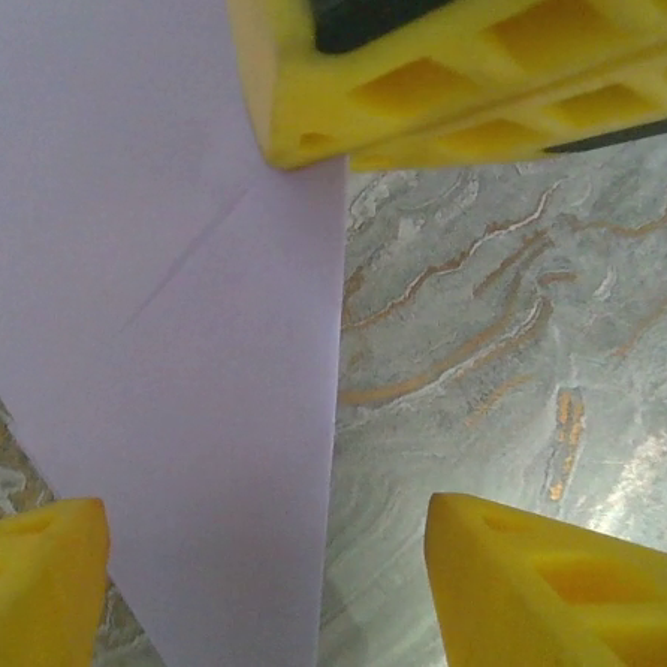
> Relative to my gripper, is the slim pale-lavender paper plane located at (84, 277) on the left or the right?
left
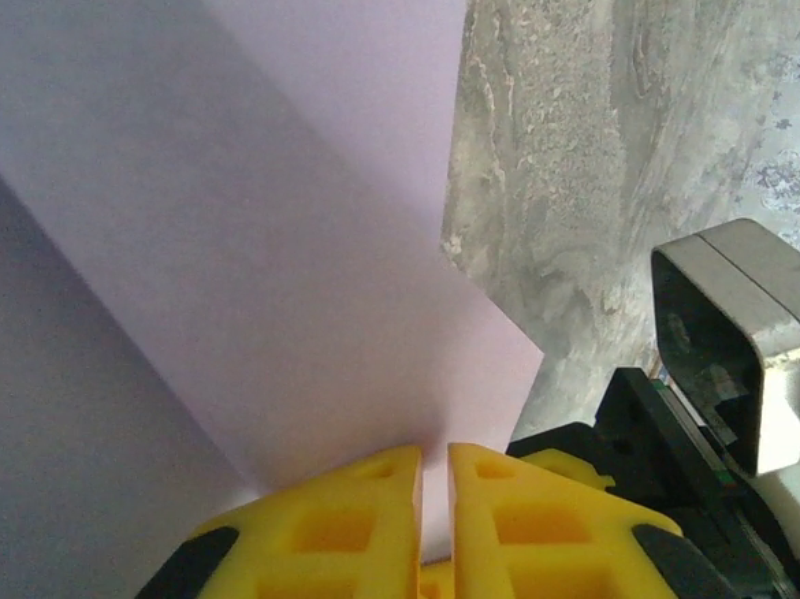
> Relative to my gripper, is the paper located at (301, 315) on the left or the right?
left
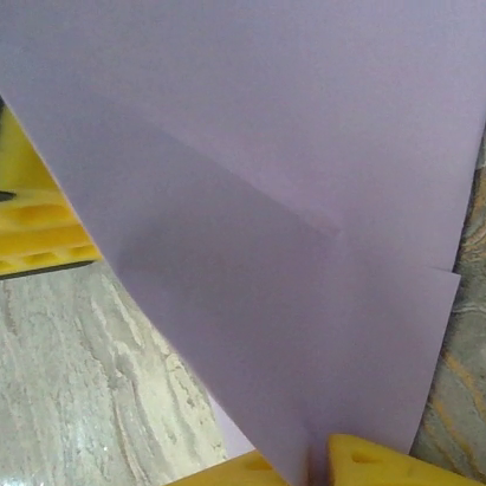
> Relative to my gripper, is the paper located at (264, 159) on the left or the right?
left
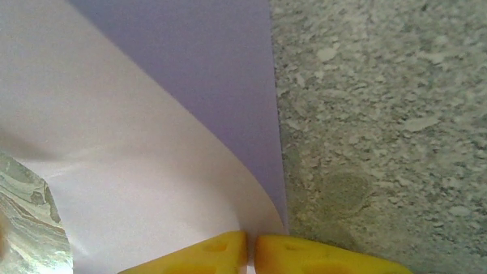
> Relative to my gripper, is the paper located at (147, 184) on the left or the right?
left
